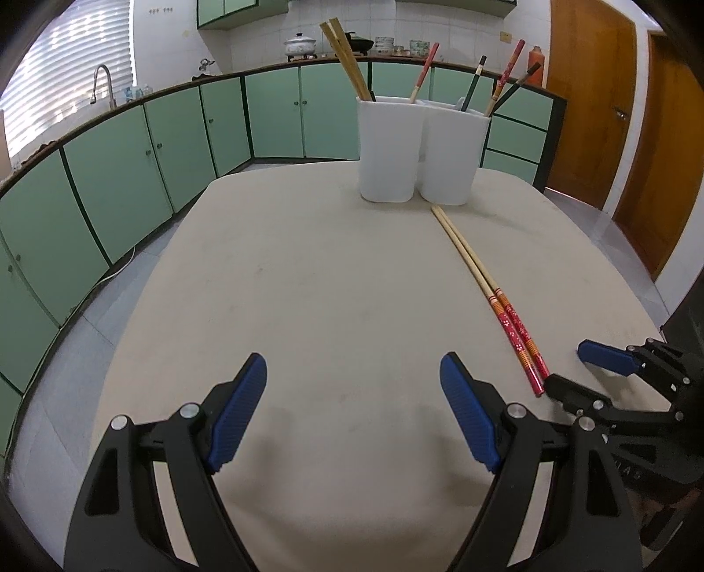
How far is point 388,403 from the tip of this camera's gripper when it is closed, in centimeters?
4.1

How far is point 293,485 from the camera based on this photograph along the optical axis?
0.365ft

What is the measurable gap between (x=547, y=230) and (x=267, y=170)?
0.43m

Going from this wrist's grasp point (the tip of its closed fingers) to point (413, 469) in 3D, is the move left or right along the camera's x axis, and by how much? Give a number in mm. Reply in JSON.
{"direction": "right", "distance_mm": 32}

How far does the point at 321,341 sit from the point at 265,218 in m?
0.18

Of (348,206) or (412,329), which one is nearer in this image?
(412,329)

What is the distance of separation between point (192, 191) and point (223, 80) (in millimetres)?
821

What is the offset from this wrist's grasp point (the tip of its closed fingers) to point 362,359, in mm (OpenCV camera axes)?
(6, 11, 37)

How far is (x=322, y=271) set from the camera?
0.23 meters

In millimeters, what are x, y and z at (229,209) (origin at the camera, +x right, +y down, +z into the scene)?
(-159, -101, 312)

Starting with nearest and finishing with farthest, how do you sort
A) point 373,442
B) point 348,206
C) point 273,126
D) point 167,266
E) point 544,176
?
point 373,442
point 167,266
point 348,206
point 544,176
point 273,126

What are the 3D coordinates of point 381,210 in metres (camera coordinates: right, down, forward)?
(0.032, -0.089, 0.299)

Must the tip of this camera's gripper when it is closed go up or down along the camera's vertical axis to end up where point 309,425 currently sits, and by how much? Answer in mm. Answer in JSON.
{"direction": "down", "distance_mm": 43}

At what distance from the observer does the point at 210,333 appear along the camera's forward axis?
0.18 m

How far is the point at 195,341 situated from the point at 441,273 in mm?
207

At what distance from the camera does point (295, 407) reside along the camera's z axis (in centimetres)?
14.4

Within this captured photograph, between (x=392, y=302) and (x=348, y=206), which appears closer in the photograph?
(x=392, y=302)

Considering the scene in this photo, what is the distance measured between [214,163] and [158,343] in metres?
1.76

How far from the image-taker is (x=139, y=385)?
0.14m

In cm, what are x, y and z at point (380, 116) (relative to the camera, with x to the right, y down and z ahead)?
(2.8, -17.4, 23.4)

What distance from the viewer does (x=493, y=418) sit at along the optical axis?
6.9 cm

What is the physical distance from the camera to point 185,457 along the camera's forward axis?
0.05 m

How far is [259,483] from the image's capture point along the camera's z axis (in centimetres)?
11.0

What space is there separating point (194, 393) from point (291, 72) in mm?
1928

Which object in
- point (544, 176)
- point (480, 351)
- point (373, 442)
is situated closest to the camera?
point (373, 442)

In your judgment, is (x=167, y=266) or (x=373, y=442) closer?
(x=373, y=442)

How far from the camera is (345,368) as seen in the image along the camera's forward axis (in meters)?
0.16
